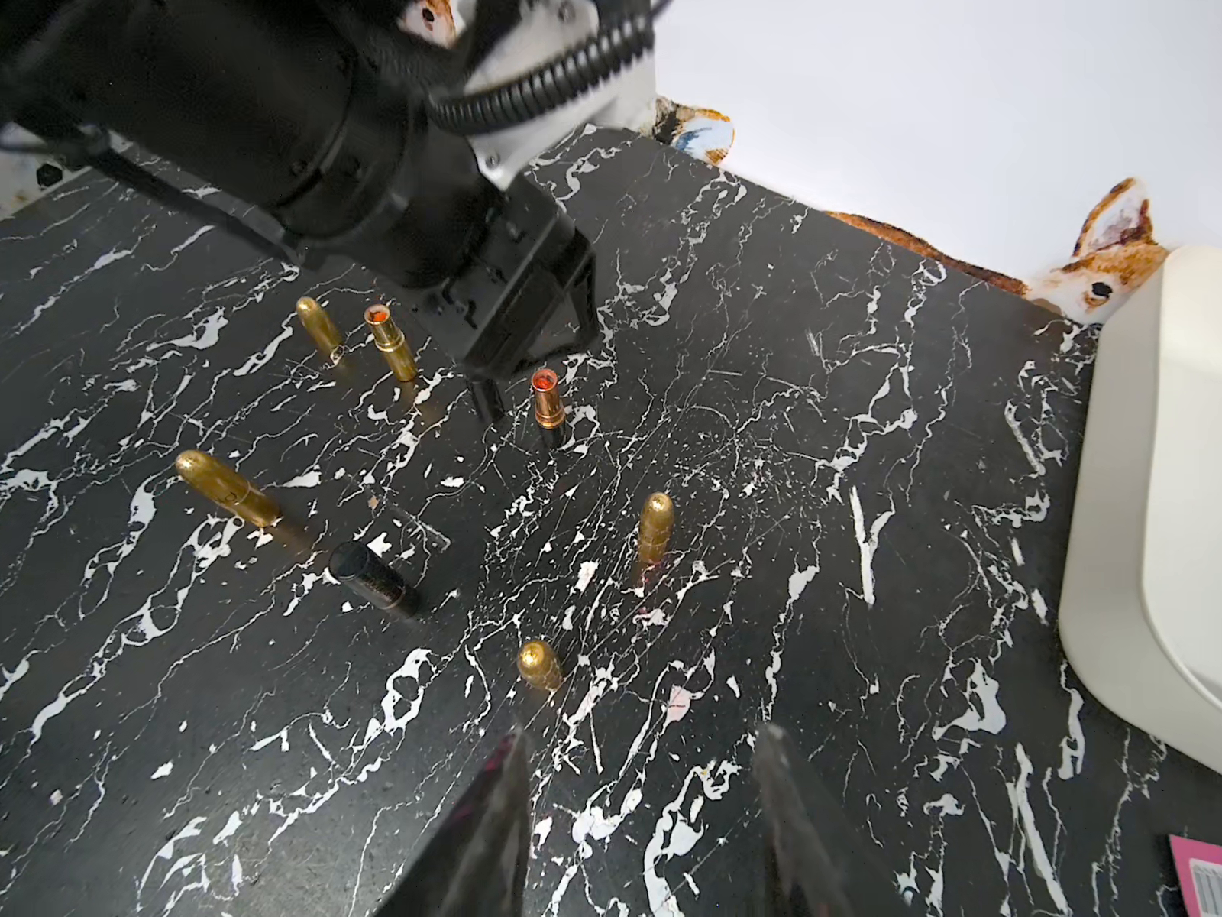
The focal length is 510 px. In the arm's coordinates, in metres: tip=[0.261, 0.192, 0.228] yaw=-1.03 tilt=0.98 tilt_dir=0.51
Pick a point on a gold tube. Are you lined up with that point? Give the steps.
Gold tube: pixel (539, 665)
Going straight down, the gripper lands at: (627, 771)
Gap right in the image ≈ -0.044 m
Gap up in the image ≈ 0.041 m
Image right, in the arm's axes = (cos(yaw), sin(yaw)) = (cos(-1.03), sin(-1.03)) = (0.515, -0.857)
Image up, in the arm's axes = (-sin(yaw), cos(yaw)) = (0.857, 0.515)
Move = gap right × image right + gap up × image up = -0.044 × (0.515, -0.857) + 0.041 × (0.857, 0.515) = (0.012, 0.059) m
Goal = tip + move = (0.261, 0.192) + (0.012, 0.059) = (0.273, 0.251) m
Length of the move = √(0.012² + 0.059²) = 0.060 m
Lined up (within 0.02 m)? 0.060 ≥ 0.02, so no
